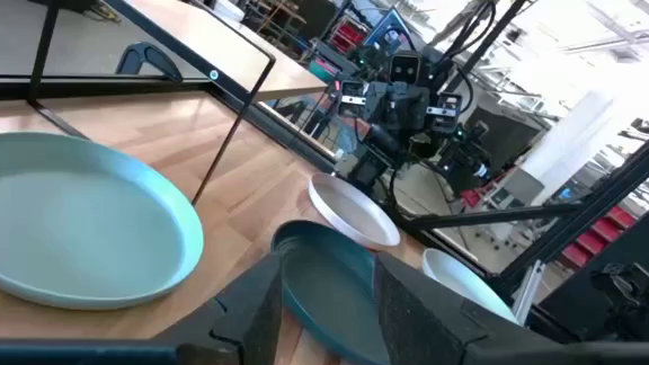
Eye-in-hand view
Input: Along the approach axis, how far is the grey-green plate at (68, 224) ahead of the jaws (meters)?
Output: Depth-wise, along the approach, the grey-green plate at (68, 224) lies in front of the fingers by 0.164 m.
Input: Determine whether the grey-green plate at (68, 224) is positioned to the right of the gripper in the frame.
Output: no
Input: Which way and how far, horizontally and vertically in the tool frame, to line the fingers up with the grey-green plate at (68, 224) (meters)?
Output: Aligning the claw with the grey-green plate at (68, 224) in the gripper's own frame takes 0.192 m left and 0.055 m down.
